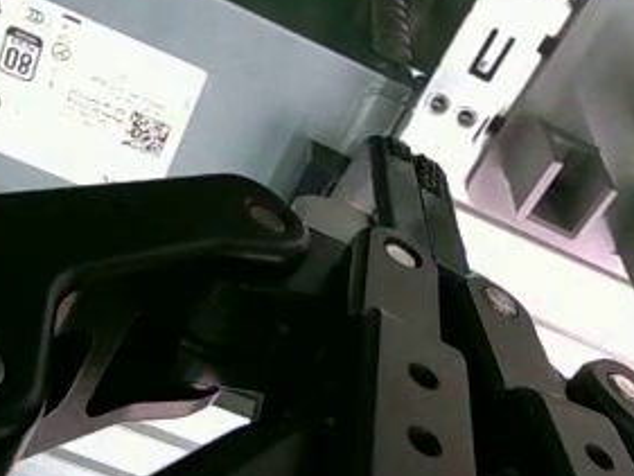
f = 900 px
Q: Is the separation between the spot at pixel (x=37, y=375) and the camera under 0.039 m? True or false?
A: false
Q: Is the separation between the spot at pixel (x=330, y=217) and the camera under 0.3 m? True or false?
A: true
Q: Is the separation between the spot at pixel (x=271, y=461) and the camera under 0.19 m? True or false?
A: true
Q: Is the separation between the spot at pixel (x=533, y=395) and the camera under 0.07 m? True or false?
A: false
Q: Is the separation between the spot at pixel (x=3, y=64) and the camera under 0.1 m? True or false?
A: false
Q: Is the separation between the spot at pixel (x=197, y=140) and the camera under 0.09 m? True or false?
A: false
